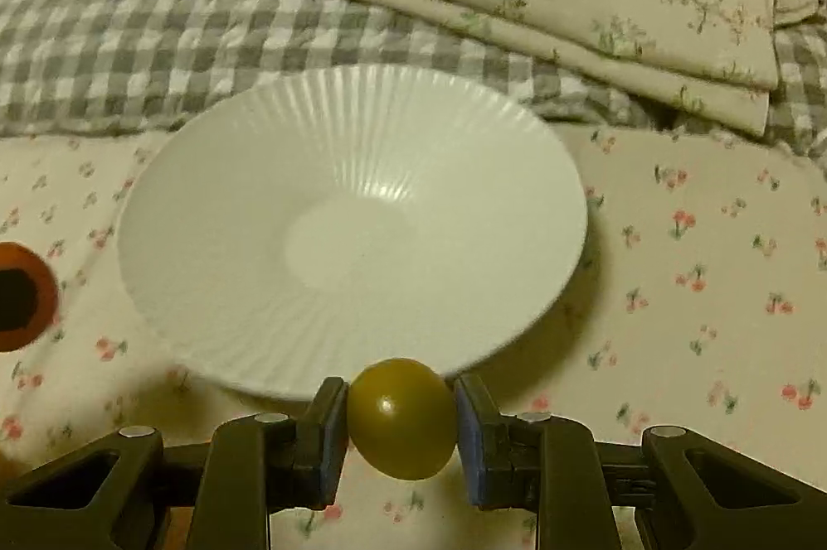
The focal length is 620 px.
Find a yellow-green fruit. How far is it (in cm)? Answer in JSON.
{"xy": [401, 417], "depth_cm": 12.7}
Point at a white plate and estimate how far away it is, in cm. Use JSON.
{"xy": [237, 200], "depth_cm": 30.4}
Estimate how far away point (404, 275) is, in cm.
28.0
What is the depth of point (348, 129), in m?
0.331
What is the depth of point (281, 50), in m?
0.362
